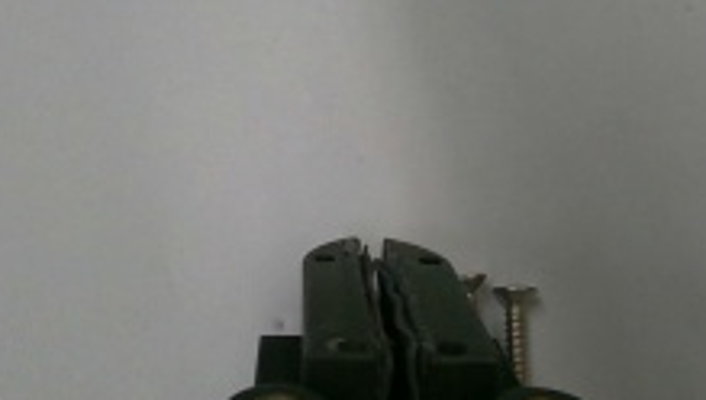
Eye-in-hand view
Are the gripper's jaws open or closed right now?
Closed, or nearly so
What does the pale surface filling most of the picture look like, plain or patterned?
It looks plain and grey, with no obvious pattern.
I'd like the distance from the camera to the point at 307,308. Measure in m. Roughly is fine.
0.08
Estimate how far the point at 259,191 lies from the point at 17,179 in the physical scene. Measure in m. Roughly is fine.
0.04
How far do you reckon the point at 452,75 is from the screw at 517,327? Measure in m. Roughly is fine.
0.05
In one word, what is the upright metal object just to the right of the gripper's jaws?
Screw
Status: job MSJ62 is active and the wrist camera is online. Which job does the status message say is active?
MSJ62
